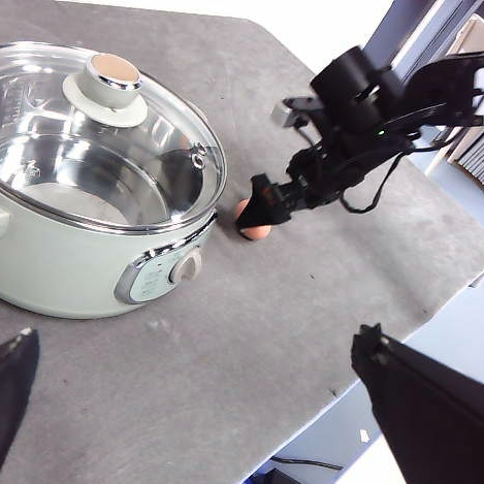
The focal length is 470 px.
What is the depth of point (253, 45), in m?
1.072
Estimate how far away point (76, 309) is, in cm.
40.2
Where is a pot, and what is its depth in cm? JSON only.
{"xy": [72, 180], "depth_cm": 52.1}
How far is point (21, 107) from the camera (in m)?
0.445
